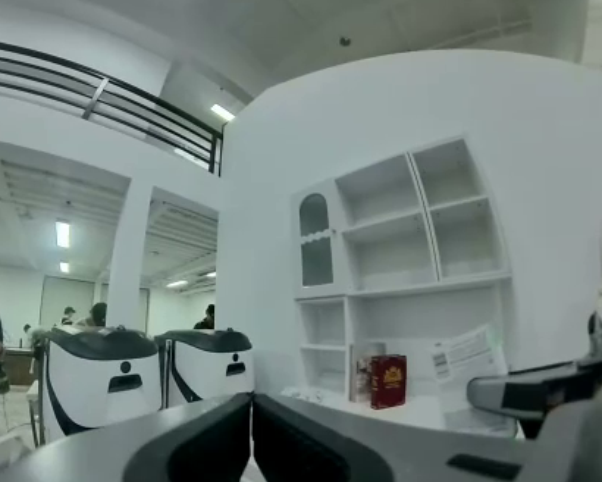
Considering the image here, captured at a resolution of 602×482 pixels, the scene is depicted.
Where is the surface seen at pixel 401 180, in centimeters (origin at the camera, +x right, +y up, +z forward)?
(58.3, 35.9, 129.5)

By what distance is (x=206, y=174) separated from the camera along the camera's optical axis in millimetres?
2415

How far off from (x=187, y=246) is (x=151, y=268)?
6.093 ft

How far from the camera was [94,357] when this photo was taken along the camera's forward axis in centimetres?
55.9

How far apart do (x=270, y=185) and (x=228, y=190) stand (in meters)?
0.717

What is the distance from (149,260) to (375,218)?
493.9cm

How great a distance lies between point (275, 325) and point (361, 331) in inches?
27.29

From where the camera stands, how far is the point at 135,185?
1.664 metres

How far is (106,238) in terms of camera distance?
9.771ft

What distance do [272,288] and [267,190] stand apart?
901 millimetres

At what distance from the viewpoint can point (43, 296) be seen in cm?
313.8

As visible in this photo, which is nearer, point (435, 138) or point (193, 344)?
point (193, 344)

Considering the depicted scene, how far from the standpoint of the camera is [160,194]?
1.959m

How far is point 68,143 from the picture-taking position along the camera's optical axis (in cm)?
119.5

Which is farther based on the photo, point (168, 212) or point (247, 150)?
point (168, 212)

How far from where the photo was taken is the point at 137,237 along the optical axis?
1576 mm

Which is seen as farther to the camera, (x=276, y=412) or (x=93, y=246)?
(x=93, y=246)

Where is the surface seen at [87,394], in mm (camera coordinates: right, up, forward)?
(-823, -584, 478)

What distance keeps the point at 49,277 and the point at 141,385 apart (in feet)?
20.444

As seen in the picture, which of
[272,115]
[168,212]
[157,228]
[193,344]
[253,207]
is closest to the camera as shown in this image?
[193,344]

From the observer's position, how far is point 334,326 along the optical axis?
1291mm

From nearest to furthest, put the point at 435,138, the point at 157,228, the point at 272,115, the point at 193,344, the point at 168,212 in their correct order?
the point at 193,344 < the point at 435,138 < the point at 272,115 < the point at 168,212 < the point at 157,228

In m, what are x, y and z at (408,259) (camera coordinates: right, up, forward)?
(0.578, -0.084, 1.177)
